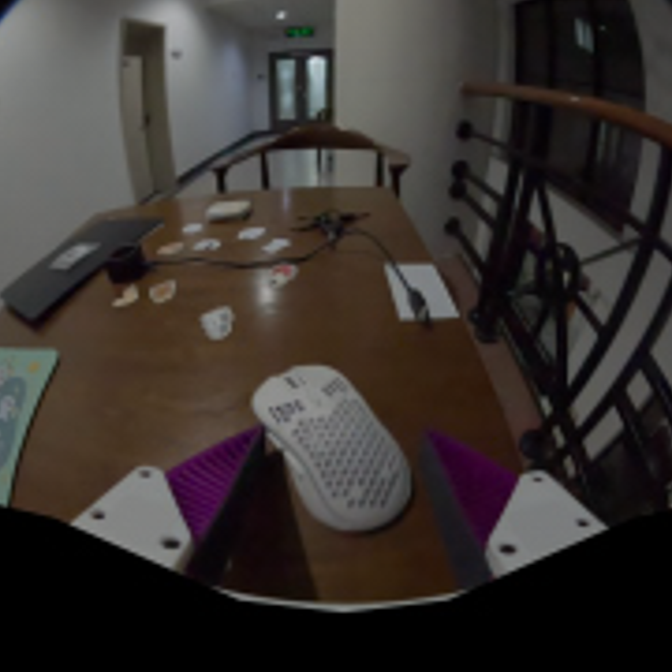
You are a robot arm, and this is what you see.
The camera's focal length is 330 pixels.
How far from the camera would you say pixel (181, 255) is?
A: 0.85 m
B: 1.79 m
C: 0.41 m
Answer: C: 0.41 m
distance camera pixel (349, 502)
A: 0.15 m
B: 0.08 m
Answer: A: 0.15 m
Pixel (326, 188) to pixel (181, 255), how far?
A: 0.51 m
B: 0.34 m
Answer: B: 0.34 m
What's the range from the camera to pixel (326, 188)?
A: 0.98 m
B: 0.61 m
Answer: B: 0.61 m
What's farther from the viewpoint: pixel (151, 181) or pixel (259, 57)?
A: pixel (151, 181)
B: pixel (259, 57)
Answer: B: pixel (259, 57)
